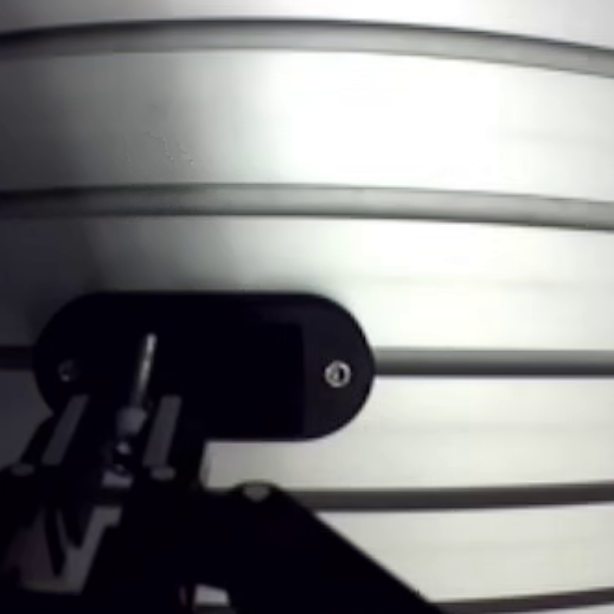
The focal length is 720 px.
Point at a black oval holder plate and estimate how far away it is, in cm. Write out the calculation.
Position in the image: (251, 344)
Endpoints: (34, 366), (373, 366)
Span in the image = 373 - 34 = 339 px
Actual span ≈ 10.3 cm
Depth = focal length × actual span / span in the image = 720 × 10.3 / 339 = 21.9 cm
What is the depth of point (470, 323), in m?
0.22
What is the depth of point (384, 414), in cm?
22.7
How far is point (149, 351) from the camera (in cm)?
20.3
